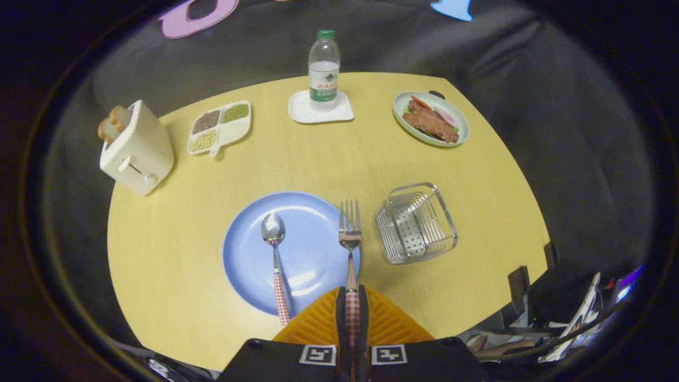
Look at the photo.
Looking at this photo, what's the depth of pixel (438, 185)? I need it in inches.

14.9 inches

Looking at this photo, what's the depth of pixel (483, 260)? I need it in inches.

11.5 inches

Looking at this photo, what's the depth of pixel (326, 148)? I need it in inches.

16.2 inches

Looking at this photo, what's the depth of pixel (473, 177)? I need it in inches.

15.7 inches

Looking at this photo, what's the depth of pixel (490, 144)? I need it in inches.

18.7 inches

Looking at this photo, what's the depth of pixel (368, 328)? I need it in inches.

3.1 inches

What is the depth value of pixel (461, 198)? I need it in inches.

14.3 inches

